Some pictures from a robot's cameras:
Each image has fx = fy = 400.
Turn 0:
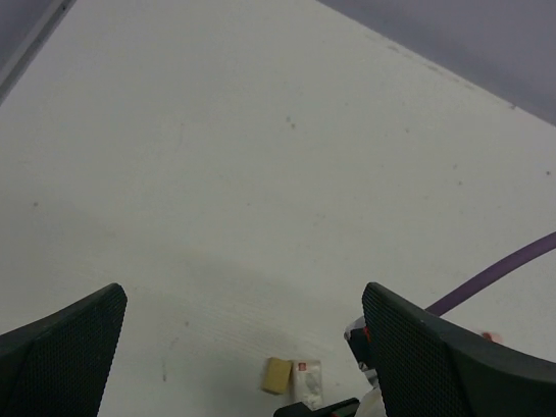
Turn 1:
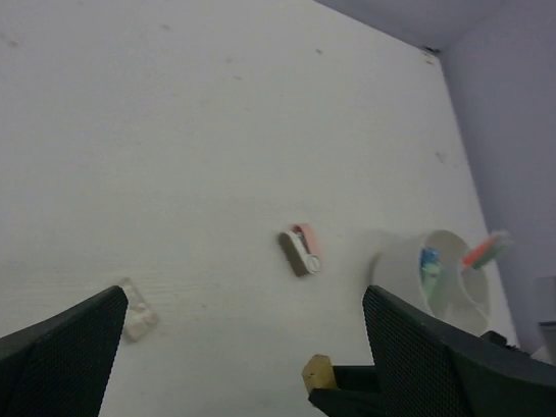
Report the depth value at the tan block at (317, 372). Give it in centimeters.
27
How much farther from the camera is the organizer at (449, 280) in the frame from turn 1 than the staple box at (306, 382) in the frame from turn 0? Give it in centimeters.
8
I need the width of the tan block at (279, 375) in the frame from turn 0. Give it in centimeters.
3
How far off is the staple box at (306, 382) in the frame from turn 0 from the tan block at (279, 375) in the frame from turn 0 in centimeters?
3
